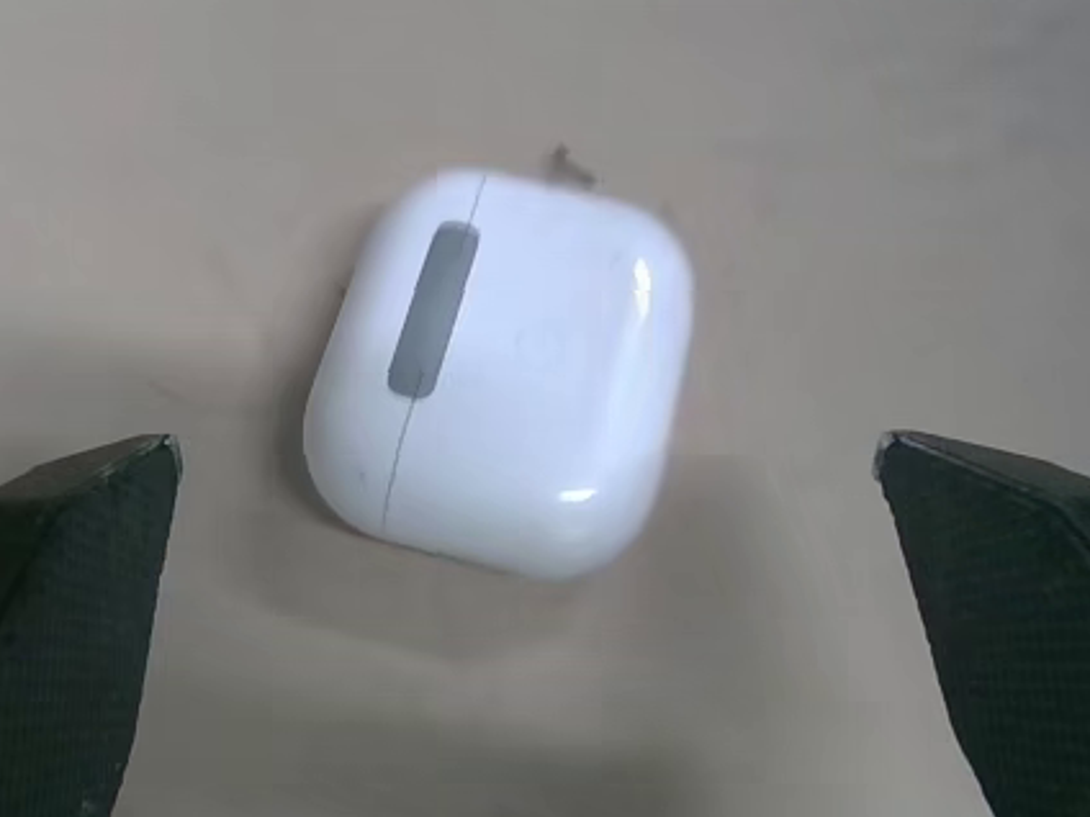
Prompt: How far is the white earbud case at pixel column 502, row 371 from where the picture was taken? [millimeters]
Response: The depth is 121mm.

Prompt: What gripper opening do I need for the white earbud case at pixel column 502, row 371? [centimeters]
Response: Just about 4cm.

